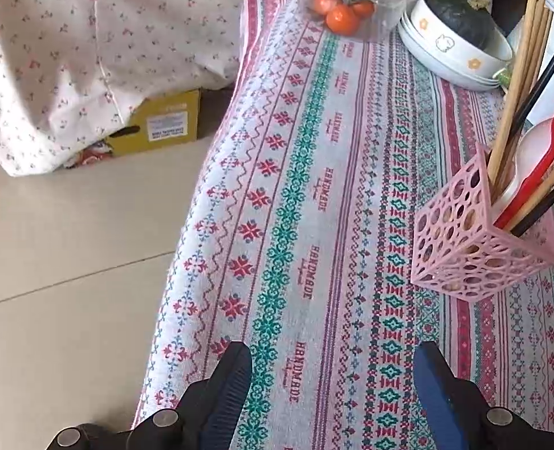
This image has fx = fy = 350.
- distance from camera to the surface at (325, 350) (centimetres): 22.5
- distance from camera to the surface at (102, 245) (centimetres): 54.7
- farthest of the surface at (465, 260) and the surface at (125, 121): surface at (125, 121)
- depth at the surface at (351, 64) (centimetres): 36.9
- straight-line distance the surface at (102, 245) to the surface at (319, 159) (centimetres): 43.0
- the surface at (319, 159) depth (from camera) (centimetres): 29.3
